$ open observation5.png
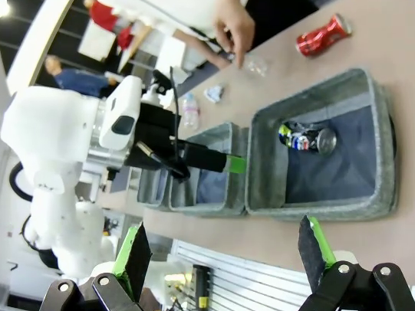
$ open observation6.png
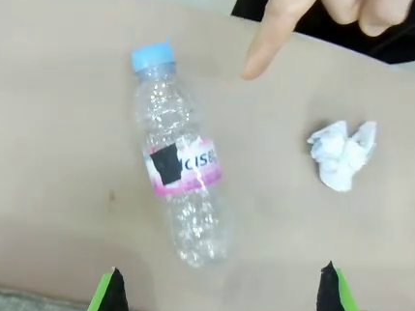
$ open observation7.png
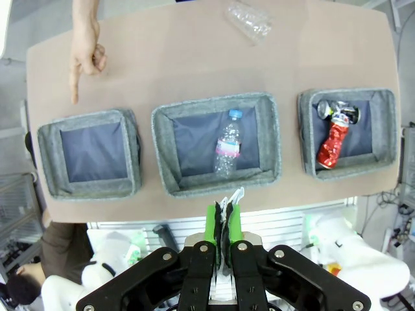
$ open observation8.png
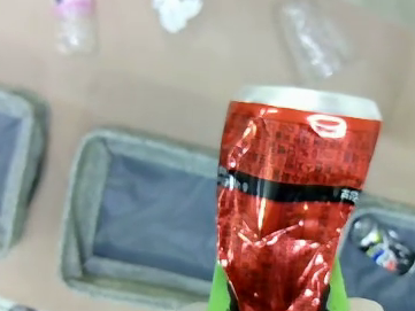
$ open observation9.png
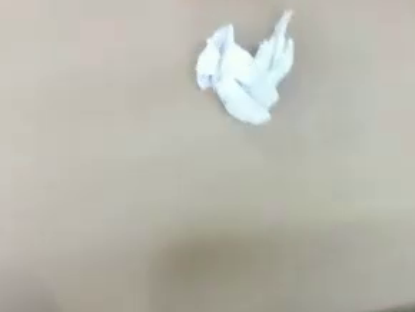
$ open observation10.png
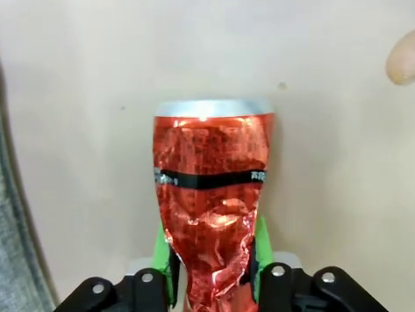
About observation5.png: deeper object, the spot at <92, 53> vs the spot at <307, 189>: The spot at <92, 53>.
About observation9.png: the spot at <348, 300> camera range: 341 mm.
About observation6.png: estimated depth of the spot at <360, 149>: 281 mm.
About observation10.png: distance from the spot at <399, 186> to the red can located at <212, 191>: 104 mm.
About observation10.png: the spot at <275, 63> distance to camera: 149 mm.
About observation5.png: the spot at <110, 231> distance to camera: 2231 mm.
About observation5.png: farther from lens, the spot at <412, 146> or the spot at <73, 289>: The spot at <412, 146>.
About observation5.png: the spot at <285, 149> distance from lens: 595 mm.
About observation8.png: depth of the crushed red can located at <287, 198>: 109 mm.
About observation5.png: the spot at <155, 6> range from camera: 787 mm.
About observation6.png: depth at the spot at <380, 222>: 330 mm.
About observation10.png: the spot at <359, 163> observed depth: 149 mm.
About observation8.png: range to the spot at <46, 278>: 603 mm.
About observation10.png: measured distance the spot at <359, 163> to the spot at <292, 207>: 41 mm.
